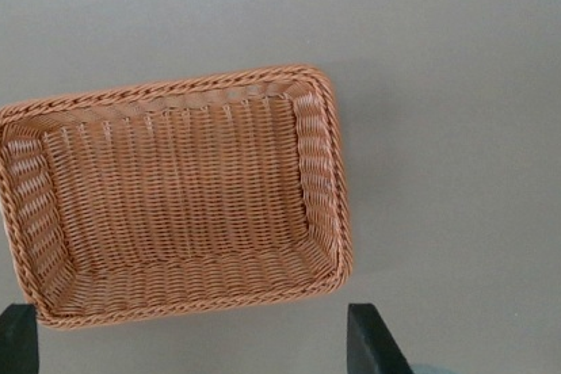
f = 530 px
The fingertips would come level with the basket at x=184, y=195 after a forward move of 41.1 centimeters.
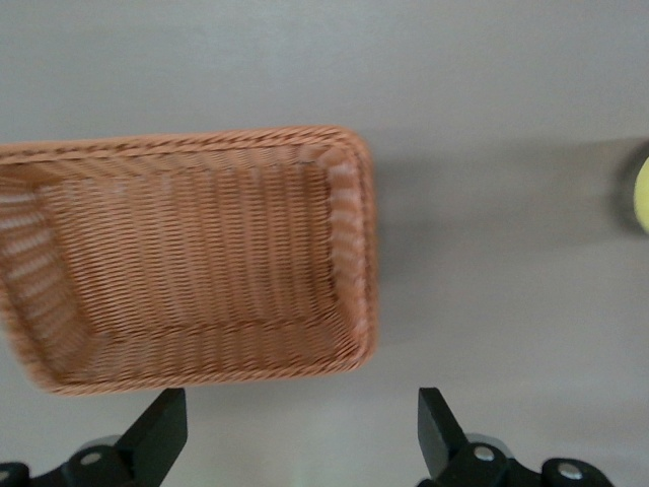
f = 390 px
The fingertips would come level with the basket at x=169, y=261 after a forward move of 24.2 centimeters.
